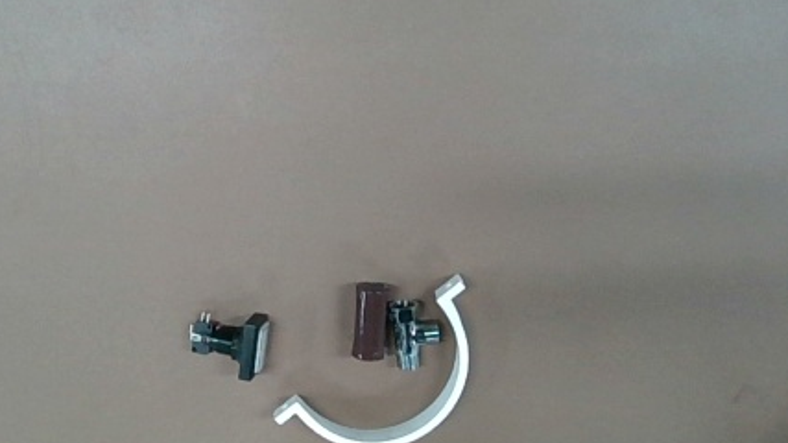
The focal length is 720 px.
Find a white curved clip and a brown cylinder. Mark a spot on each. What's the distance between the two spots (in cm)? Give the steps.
White curved clip: at (360, 440), depth ≈ 61.6 cm
Brown cylinder: at (373, 294), depth ≈ 58.8 cm
Difference in the image plane ≈ 12.9 cm
Depth difference = 61.6 − 58.8 = 2.8 cm
Straight-line distance = √(difference in the image plane² + depth difference²) = √(12.9² + 2.8²) = 13.2 cm
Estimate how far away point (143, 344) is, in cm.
62.6
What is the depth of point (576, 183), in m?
0.588
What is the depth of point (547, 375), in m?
0.620
